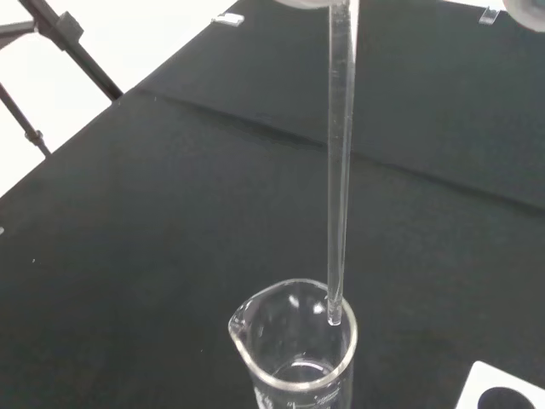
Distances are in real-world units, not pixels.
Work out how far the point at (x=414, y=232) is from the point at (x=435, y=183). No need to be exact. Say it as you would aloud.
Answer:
seven centimetres
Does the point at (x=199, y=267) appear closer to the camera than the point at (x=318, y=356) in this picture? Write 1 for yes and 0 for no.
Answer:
0
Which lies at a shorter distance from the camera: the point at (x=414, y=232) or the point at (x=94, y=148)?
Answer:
the point at (x=414, y=232)
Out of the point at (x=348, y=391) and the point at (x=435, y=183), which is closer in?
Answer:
the point at (x=348, y=391)
